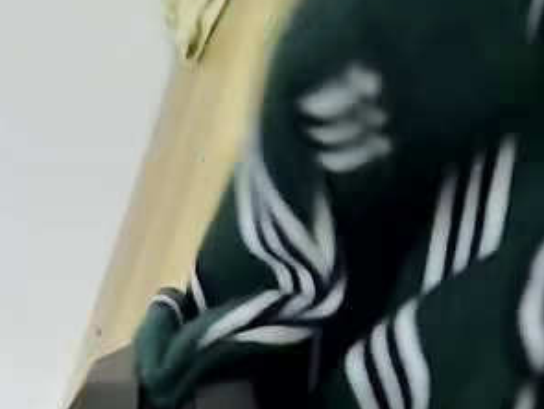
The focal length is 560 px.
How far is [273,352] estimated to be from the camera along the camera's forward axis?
74 mm

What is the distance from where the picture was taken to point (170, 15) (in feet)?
1.890

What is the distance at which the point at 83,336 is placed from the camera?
531 millimetres

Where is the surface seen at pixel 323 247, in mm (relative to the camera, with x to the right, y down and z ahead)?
(7, 6, 83)

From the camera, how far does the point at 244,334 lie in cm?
7.2

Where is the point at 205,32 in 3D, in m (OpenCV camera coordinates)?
(-0.062, -0.153, 0.527)

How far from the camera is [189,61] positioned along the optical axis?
1.800ft

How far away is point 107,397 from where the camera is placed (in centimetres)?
6.7

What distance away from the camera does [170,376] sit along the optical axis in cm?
6.8

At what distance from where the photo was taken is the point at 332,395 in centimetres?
7.7

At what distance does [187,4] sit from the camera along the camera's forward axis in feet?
1.846

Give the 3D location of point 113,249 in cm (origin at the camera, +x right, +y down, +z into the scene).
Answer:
(-16.0, 4.4, 55.1)
